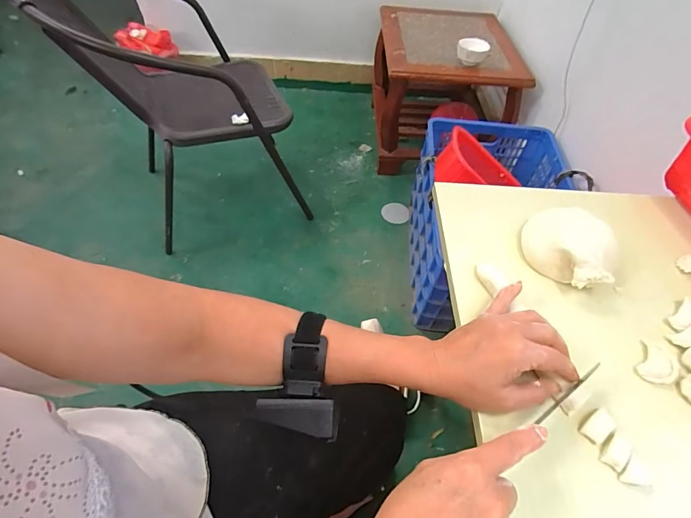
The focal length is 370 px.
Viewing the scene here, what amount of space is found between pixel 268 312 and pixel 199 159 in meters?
1.380

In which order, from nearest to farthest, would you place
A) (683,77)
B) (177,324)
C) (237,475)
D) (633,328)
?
(177,324) < (633,328) < (237,475) < (683,77)

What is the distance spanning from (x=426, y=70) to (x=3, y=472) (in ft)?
4.347

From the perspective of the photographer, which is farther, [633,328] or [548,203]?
[548,203]

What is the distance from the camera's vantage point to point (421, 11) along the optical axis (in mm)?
1480

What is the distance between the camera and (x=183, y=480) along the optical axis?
0.372 meters

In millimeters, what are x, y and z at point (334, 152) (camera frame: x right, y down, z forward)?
(-47, -457, 1601)

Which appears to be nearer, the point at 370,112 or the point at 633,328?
the point at 633,328

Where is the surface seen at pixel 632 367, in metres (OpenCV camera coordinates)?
(0.263, 0.100, 0.336)

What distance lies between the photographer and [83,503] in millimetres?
226

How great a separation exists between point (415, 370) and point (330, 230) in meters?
1.055

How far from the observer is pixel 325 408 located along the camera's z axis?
0.307 metres

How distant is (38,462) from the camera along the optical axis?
0.210m

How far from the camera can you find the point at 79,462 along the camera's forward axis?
9.08 inches

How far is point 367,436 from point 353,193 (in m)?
1.092

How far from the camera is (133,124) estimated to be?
5.190 feet

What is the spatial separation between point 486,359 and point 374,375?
9.1 cm

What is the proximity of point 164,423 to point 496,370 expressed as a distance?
364 mm

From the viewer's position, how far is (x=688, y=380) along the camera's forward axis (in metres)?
0.327

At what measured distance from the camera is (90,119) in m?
1.675

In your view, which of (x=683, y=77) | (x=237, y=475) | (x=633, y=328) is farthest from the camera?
(x=683, y=77)

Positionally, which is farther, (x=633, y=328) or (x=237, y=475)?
(x=237, y=475)

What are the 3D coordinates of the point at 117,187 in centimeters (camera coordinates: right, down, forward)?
(-91.8, -28.9, 152.3)
